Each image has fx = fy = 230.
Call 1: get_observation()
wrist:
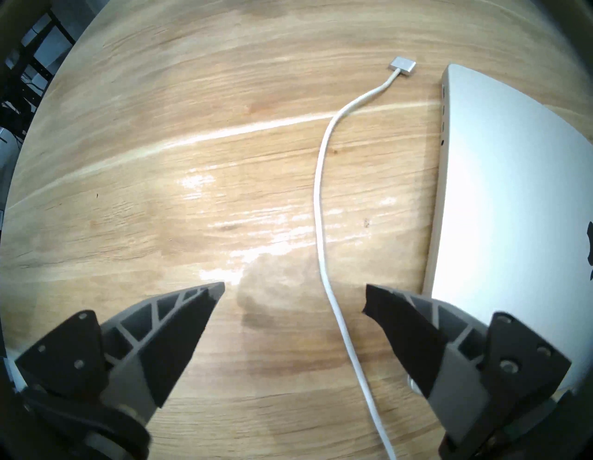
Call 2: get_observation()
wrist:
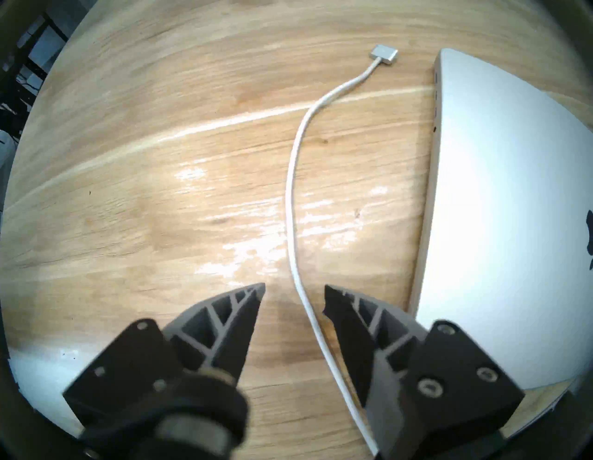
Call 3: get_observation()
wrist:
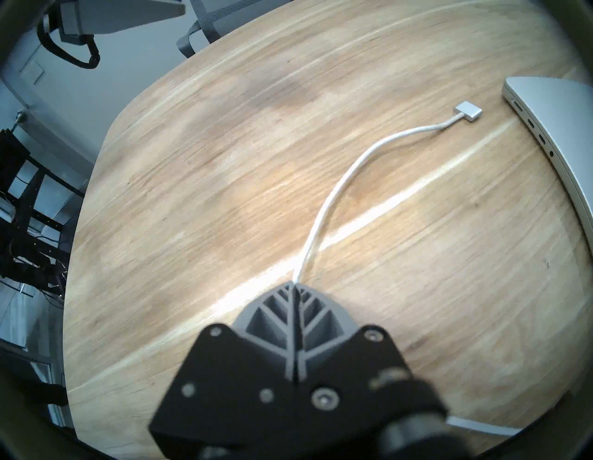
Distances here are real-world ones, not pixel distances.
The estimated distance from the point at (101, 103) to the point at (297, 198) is 177.3 centimetres.
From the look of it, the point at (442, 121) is 15.1 centimetres from the camera.
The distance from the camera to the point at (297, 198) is 16.1 centimetres.
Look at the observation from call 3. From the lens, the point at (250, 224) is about 16.4 centimetres away.
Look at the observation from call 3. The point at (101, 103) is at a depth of 118.9 centimetres.
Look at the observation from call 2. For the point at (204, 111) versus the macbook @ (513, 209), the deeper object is the point at (204, 111).
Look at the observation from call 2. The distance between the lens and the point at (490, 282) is 10.5 centimetres.
